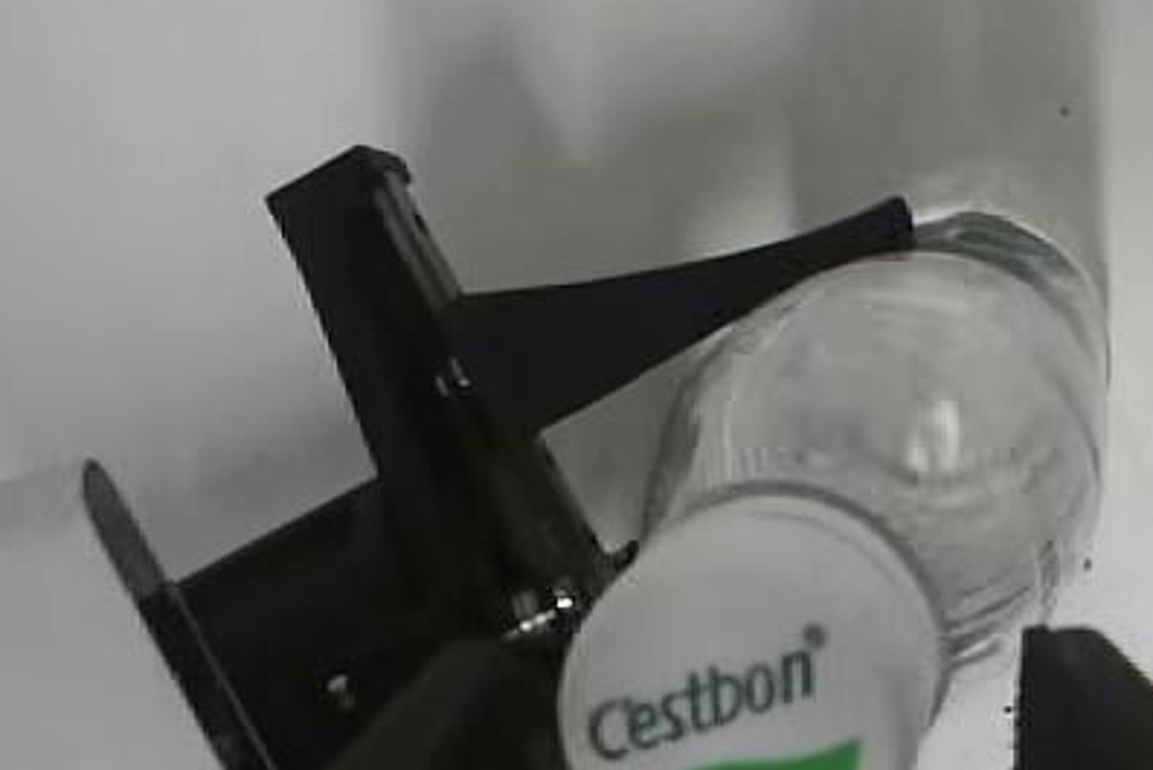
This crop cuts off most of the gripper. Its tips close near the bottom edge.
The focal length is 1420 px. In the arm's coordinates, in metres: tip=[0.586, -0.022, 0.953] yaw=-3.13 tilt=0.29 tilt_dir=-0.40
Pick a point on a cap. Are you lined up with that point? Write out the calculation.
Cap: pixel (756, 675)
Spot straight below the gripper: (786, 711)
Error right in the image ≈ -0.003 m
Error up in the image ≈ 0.002 m
Image right, in the arm's axes = (cos(yaw), sin(yaw)) = (cos(-3.13), sin(-3.13)) = (-1.000, -0.012)
Image up, in the arm's axes = (-sin(yaw), cos(yaw)) = (0.012, -1.000)
Move = error right × image right + error up × image up = -0.003 × (-1.000, -0.012) + 0.002 × (0.012, -1.000) = (0.003, -0.002) m
Goal = tip + move = (0.586, -0.022) + (0.003, -0.002) = (0.589, -0.024) m
Length of the move = √(0.003² + (-0.002)²) = 0.004 m
Lined up (within 0.02 m)? 0.004 < 0.02, so yes
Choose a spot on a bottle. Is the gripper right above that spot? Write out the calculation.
Bottle: pixel (878, 466)
Spot straight below the gripper: (786, 711)
Error right in the image ≈ 0.000 m
Error up in the image ≈ 0.009 m
Image right, in the arm's axes = (cos(yaw), sin(yaw)) = (cos(-3.13), sin(-3.13)) = (-1.000, -0.012)
Image up, in the arm's axes = (-sin(yaw), cos(yaw)) = (0.012, -1.000)
Move = error right × image right + error up × image up = 0.000 × (-1.000, -0.012) + 0.009 × (0.012, -1.000) = (0.000, -0.009) m
Goal = tip + move = (0.586, -0.022) + (0.000, -0.009) = (0.586, -0.031) m
Length of the move = √(0.000² + (-0.009)²) = 0.009 m
Lined up (within 0.02 m)? 0.009 < 0.02, so yes
